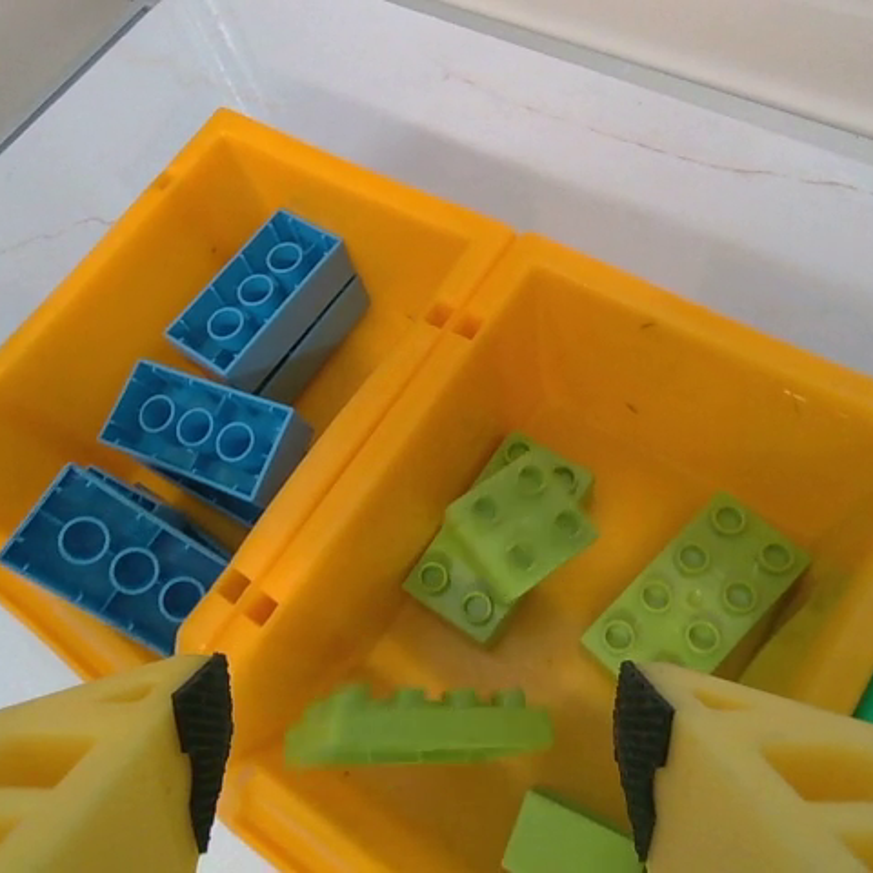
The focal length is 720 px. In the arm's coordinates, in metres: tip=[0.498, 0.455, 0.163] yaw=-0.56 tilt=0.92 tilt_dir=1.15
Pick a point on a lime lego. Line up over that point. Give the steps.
Lime lego: pixel (417, 722)
Going straight down, the gripper lands at: (492, 732)
Error right in the image: about -0.019 m
Error up in the image: about 0.002 m
Image right, in the arm's axes = (cos(yaw), sin(yaw)) = (cos(-0.56), sin(-0.56)) = (0.847, -0.531)
Image up, in the arm's axes = (-sin(yaw), cos(yaw)) = (0.531, 0.847)
Move = error right * image right + error up * image up = -0.019 * (0.847, -0.531) + 0.002 * (0.531, 0.847) = (-0.015, 0.012) m
Target = tip + move = (0.498, 0.455) + (-0.015, 0.012) = (0.483, 0.467) m
Length of the move = sqrt((-0.015)^2 + 0.012^2) = 0.019 m
Lined up before the move (within 0.02 m)? 0.019 < 0.02, so yes
